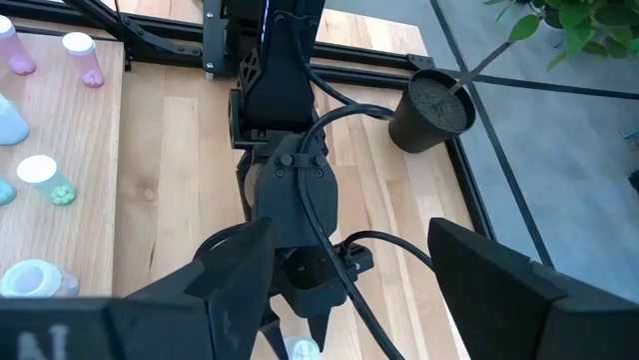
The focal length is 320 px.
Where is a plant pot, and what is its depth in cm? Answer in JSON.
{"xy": [424, 125], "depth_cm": 48.6}
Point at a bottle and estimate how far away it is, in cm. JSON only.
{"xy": [14, 53], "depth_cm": 34.8}
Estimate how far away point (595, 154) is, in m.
2.339
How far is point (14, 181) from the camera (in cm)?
31.9
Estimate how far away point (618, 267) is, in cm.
188.6
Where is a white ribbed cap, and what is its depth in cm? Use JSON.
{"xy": [32, 279], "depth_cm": 24.2}
